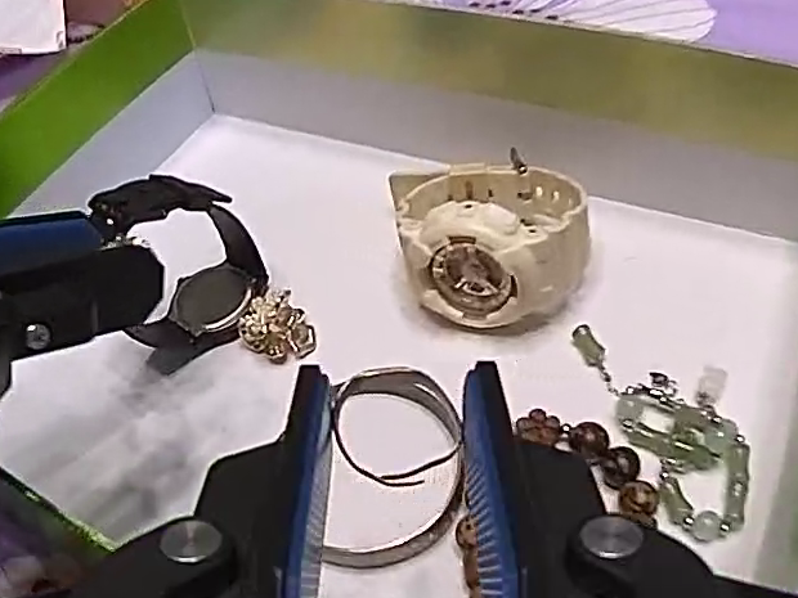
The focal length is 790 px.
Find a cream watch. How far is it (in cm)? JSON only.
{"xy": [496, 242], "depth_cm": 23.1}
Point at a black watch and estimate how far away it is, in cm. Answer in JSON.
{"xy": [210, 301], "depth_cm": 27.2}
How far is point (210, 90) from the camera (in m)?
0.360
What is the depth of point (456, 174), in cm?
28.2
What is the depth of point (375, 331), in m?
0.262
